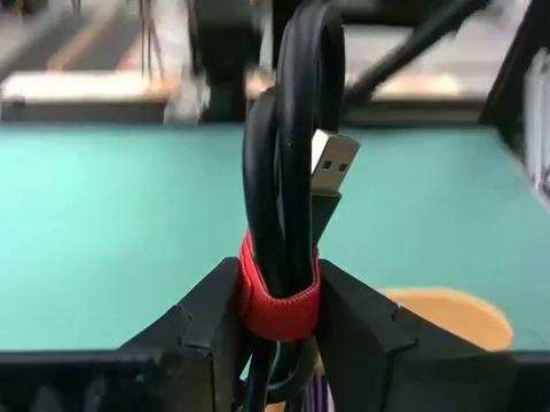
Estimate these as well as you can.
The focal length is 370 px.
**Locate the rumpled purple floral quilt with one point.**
No rumpled purple floral quilt in view, so I can't say.

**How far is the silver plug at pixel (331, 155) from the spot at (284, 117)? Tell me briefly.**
2.4 centimetres or so.

